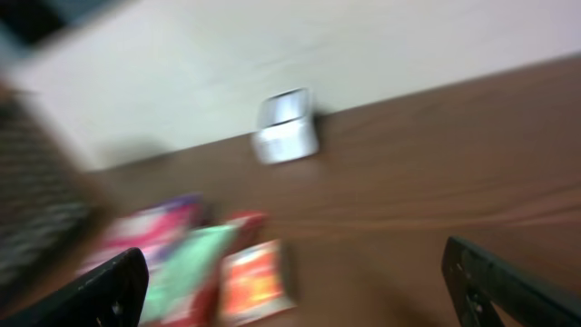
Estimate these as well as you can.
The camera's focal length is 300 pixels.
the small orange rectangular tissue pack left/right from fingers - 3.1 centimetres left.
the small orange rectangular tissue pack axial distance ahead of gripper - 12.5 centimetres.
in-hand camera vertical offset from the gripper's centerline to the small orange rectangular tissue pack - 15.6 centimetres down.
